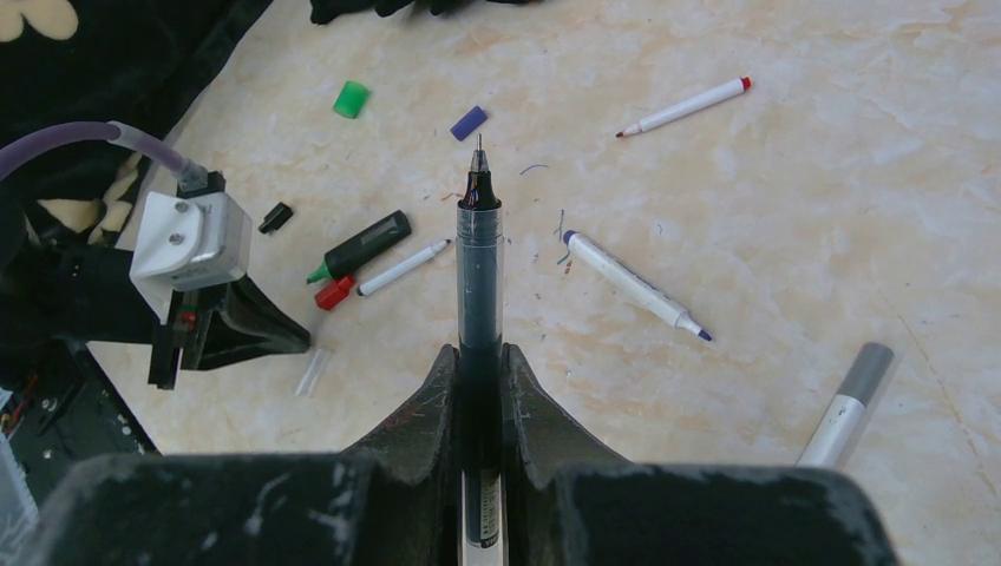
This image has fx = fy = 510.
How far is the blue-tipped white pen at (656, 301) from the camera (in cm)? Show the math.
Actual size ≈ 11.2 cm
Edge pixels: (564, 234), (710, 340)
Size in the image = sqrt((710 - 564)^2 + (340 - 234)^2) = 180 px
Distance = focal length * actual size / size in the image = 510 * 11.2 / 180 = 31.7 cm
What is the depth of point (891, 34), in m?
0.303
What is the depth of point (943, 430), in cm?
23.4
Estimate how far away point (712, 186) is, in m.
0.317
